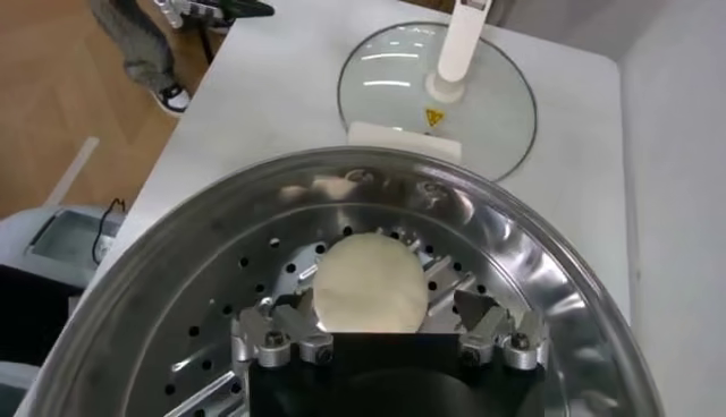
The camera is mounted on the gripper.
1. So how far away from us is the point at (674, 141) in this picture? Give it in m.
0.45 m
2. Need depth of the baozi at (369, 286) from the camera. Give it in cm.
23 cm
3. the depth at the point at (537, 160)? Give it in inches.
20 in
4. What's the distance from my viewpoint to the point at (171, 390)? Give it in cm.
24 cm
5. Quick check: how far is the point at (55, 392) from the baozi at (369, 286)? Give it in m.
0.16 m
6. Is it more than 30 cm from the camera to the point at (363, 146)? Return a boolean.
False
